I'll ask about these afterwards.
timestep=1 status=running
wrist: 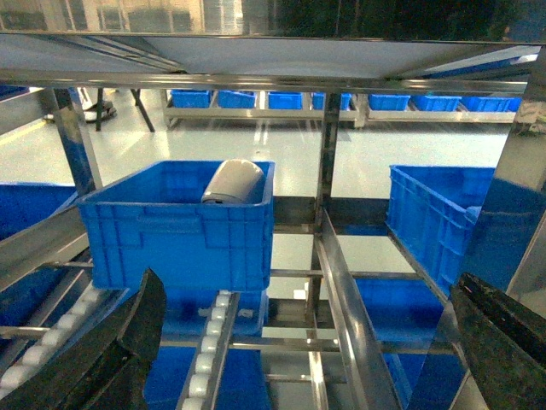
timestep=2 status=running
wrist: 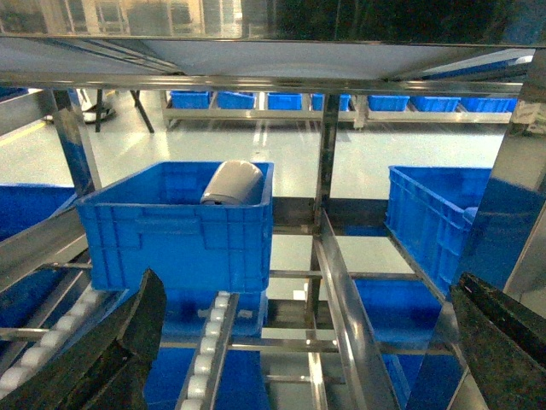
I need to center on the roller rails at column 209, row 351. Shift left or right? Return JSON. {"value": "left"}
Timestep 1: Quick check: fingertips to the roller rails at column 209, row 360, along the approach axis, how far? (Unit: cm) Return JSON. {"value_cm": 22.2}
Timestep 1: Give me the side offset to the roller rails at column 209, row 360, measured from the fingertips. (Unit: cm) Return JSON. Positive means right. {"right_cm": -10.6}
